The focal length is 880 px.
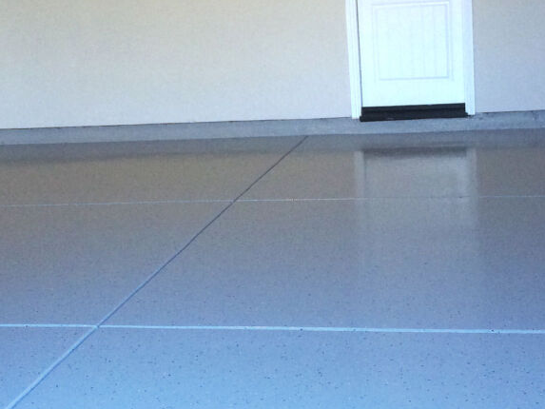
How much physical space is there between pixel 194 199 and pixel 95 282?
1.38 meters

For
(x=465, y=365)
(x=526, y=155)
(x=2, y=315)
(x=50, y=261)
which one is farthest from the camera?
(x=526, y=155)

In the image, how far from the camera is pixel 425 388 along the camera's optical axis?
2.07m

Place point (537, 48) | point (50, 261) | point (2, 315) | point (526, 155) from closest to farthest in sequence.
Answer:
point (2, 315), point (50, 261), point (526, 155), point (537, 48)

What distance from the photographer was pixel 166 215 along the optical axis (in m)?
4.10

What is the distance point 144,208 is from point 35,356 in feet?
6.08

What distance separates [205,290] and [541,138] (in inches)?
131

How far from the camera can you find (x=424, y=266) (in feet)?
9.89

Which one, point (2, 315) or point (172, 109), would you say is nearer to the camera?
point (2, 315)

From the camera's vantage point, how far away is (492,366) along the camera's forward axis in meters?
2.17

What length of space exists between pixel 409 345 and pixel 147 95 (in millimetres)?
4621

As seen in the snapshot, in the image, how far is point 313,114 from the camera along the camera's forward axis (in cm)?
637

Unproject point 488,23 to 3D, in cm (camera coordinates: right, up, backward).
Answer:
(147, 124, -592)

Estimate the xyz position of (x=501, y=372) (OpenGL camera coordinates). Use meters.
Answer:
(0.56, -0.41, -2.13)

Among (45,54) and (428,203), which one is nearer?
(428,203)

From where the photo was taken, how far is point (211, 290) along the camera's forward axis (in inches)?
115

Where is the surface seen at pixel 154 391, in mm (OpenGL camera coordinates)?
(-288, -457, -2177)

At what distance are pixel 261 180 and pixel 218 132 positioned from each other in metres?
1.82

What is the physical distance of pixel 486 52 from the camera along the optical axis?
597 cm

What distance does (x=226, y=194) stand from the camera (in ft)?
14.7

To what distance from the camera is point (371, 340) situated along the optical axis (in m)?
2.39

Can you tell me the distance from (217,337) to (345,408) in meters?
0.60

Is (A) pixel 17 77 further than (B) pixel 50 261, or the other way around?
(A) pixel 17 77
